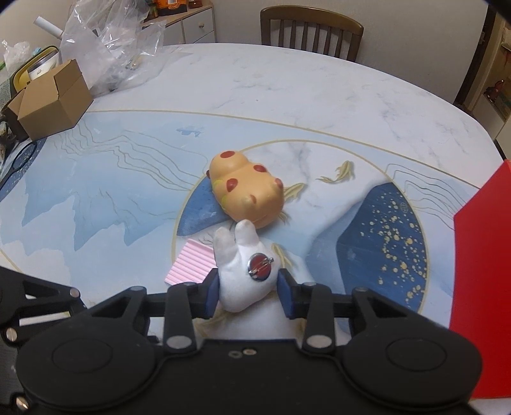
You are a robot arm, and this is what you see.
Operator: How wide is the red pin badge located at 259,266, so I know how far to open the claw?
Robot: 1.3 cm.
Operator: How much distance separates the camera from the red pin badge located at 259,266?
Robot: 12.4 cm.
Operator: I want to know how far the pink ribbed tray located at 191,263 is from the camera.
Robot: 18.8 cm.
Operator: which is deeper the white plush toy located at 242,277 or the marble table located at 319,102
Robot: The marble table.
